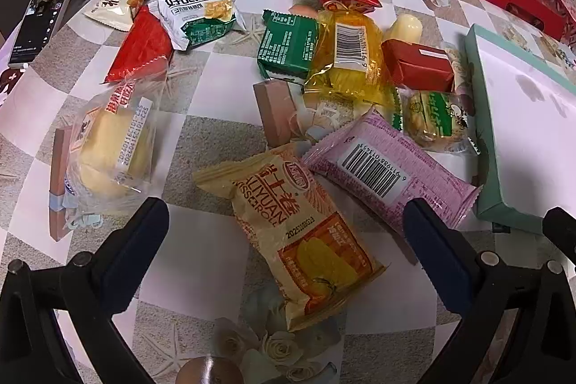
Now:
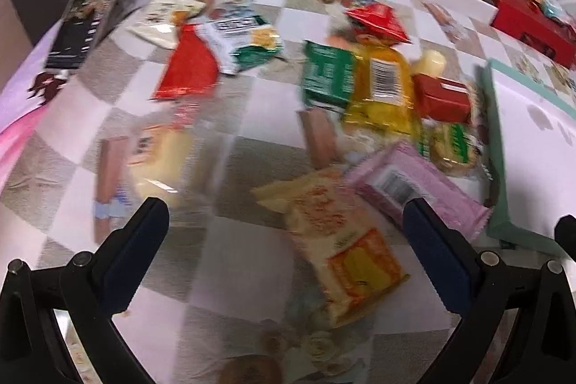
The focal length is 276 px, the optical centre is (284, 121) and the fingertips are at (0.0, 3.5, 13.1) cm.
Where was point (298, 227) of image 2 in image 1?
[244, 214]
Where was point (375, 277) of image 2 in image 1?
[338, 272]
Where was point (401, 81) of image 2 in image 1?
[368, 46]
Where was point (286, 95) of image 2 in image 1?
[243, 68]
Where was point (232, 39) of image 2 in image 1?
[183, 13]
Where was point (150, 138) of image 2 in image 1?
[89, 121]
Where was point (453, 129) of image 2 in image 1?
[433, 98]
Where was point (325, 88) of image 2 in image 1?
[281, 57]
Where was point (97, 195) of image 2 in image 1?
[51, 186]
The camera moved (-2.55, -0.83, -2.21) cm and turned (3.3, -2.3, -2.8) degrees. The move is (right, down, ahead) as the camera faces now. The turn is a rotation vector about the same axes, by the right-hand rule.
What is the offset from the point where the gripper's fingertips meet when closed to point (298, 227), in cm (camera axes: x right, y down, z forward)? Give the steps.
Match in image 1: (244, 214)
Lens distortion: small
Without the rotation = (244, 214) rotated by (-3.3, 2.3, 2.8) degrees = (250, 230)
Shift in x = 250 - 298 = -48 px
Pixels from centre = 250 - 284 = -34 px
Depth = (focal length * move right - pixels from centre * move ahead) / shift = (276 * (-2.55) - (-34) * (-2.21)) / (-48) = (-703.8 - 75.14) / (-48) = -778.94 / (-48) = 16.2 cm
Right of the camera: about 0.9 cm
Down from the camera: about 6.6 cm
From the fingertips = (right, down, depth) - fingertips = (0.9, 6.6, 16.2) - (0.0, 3.5, 13.1) = (0.9, 3.1, 3.1) cm
Is that point where the fingertips would close? no
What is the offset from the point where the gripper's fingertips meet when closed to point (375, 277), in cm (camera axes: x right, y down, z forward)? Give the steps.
Match in image 1: (338, 272)
Lens distortion: too large to triangulate
Depth: about 13.7 cm
Right of the camera: about 5.3 cm
Down from the camera: about 9.1 cm
From the fingertips = (right, down, depth) - fingertips = (5.3, 9.1, 13.7) - (0.0, 3.5, 13.1) = (5.3, 5.6, 0.6) cm
Is that point where the fingertips would close? no
